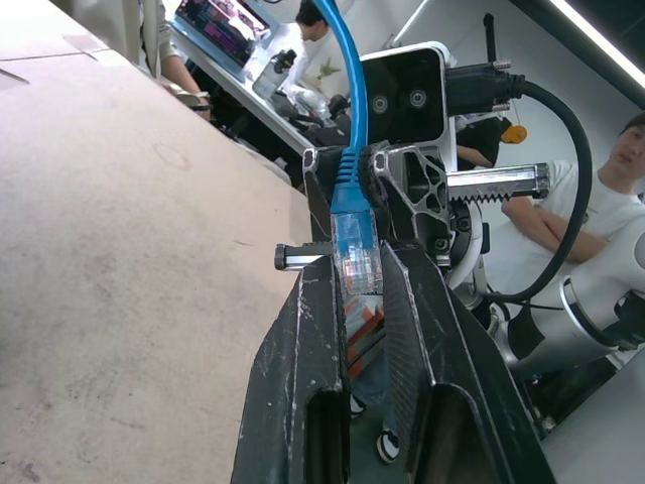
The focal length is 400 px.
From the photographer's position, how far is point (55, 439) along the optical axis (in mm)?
175

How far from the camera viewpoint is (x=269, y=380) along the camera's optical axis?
0.209 ft

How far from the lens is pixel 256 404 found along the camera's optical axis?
6.2 centimetres

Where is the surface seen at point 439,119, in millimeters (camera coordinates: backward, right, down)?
(-184, 54, -58)

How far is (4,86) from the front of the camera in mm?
340

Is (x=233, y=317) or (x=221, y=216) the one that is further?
(x=221, y=216)

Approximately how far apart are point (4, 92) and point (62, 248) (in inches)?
7.28

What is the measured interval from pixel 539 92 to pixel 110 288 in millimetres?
267

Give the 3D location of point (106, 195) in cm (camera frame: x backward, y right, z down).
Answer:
(-32.7, -18.0, -4.0)

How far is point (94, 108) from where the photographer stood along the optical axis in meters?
0.424

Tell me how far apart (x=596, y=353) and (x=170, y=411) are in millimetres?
305

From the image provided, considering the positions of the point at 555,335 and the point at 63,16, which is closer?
the point at 555,335

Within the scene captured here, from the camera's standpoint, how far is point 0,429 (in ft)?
0.540

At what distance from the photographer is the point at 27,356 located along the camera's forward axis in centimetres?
19.2

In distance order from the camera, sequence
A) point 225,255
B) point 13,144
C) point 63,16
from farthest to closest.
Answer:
1. point 63,16
2. point 225,255
3. point 13,144

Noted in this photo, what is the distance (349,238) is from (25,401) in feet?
0.577

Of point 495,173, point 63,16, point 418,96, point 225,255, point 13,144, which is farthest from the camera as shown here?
point 63,16

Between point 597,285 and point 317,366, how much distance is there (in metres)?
0.311

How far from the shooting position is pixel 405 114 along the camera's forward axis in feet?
0.613

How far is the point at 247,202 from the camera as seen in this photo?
517mm

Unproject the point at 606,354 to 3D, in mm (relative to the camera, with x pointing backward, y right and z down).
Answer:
(-298, 215, 85)

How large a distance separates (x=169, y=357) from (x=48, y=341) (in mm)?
68

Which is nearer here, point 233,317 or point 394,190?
point 394,190
